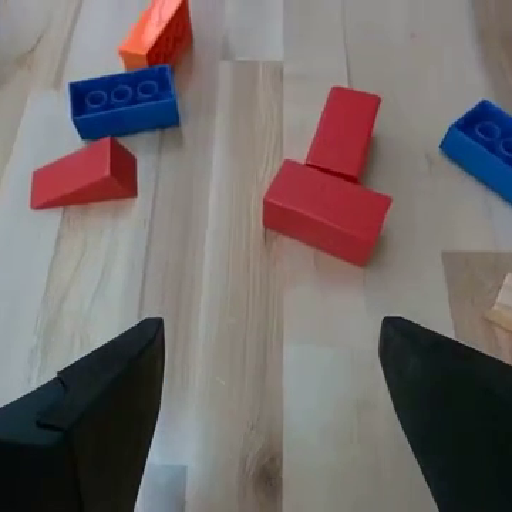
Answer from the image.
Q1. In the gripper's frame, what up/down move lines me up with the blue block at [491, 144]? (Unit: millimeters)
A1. up by 29mm

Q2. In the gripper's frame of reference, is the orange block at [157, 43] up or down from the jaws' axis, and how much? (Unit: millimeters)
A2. up by 86mm

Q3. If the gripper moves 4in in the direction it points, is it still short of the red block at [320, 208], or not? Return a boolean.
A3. true

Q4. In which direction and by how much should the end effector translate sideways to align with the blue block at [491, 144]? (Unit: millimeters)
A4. right by 138mm

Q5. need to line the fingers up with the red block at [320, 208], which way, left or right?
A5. right

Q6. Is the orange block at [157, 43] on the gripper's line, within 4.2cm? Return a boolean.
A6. false

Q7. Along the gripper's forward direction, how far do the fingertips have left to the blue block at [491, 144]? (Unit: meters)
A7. about 0.171m

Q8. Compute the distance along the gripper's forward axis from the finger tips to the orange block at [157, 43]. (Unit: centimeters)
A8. about 22.8cm

